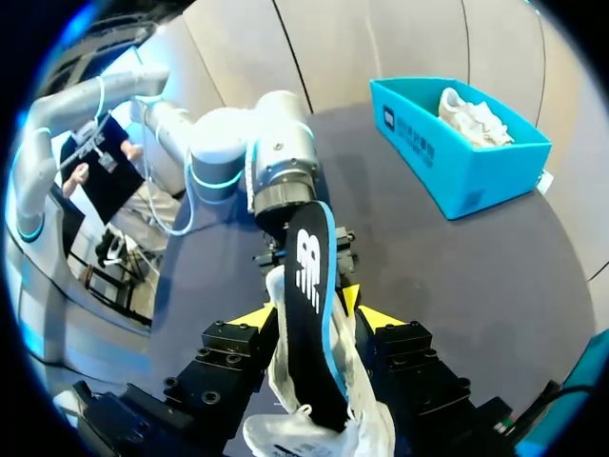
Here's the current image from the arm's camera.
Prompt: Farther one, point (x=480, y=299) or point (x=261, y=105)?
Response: Point (x=261, y=105)

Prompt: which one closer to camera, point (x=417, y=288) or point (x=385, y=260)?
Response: Point (x=417, y=288)

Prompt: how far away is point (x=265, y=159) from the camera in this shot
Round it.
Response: Approx. 0.26 meters

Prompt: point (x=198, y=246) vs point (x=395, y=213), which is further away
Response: Point (x=198, y=246)

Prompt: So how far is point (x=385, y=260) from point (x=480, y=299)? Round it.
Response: Approx. 0.16 meters

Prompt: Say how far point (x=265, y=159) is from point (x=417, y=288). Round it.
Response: Approx. 0.27 meters

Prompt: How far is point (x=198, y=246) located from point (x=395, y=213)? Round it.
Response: Approx. 0.42 meters

